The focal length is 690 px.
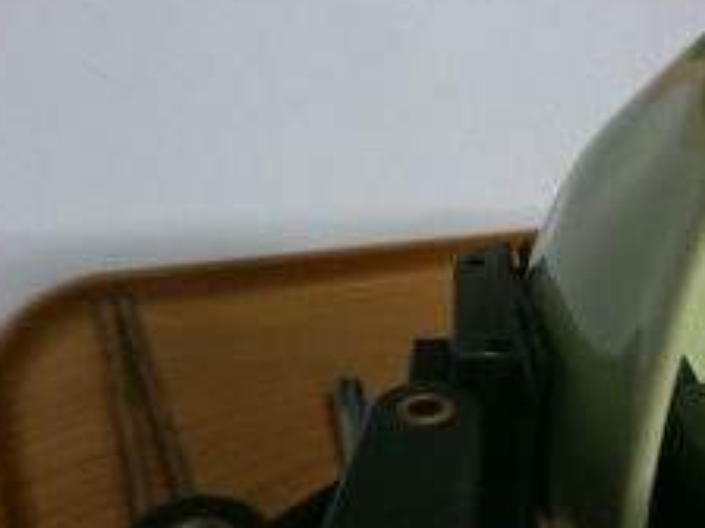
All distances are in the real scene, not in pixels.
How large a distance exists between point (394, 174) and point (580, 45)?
6.80 inches

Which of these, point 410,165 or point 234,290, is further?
point 410,165

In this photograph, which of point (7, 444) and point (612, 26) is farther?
point (612, 26)

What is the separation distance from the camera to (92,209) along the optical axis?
0.23 metres

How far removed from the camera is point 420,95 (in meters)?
0.31

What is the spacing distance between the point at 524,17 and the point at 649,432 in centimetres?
34.7

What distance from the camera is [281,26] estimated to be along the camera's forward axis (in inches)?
11.60

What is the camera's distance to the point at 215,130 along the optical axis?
257 millimetres

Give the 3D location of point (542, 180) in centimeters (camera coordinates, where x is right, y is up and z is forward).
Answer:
(8.8, 3.9, 30.8)

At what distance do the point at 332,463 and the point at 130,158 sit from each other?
0.391 feet

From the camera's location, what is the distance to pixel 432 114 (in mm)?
303

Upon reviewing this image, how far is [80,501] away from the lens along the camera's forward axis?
0.18 meters

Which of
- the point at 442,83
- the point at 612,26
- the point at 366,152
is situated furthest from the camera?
the point at 612,26

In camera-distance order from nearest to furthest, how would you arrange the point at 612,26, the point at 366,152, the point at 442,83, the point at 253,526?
the point at 253,526 < the point at 366,152 < the point at 442,83 < the point at 612,26

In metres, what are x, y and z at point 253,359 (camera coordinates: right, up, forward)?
(-0.029, -0.029, 0.217)

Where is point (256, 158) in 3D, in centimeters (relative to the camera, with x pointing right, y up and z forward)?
(-3.3, 3.8, 25.8)

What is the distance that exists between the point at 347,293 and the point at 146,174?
0.08 metres

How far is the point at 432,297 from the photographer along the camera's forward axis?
0.25m

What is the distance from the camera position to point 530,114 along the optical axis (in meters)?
0.33

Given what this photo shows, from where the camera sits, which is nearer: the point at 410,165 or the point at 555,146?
the point at 410,165

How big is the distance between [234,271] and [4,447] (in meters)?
0.08

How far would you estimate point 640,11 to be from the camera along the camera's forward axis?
423 mm

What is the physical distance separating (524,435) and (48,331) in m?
0.16
